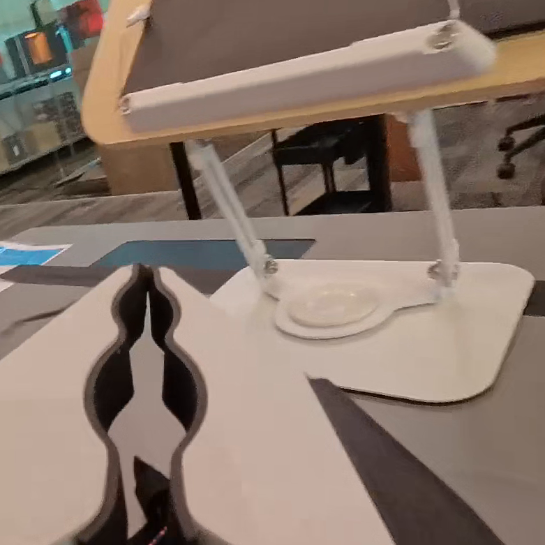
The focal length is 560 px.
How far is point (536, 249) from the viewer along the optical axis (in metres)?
0.469

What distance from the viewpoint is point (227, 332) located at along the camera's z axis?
107 mm

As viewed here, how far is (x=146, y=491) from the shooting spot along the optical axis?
0.262 metres

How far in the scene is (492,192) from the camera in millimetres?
2540

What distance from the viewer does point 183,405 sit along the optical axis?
4.05 inches

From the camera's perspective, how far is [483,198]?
251.3 centimetres
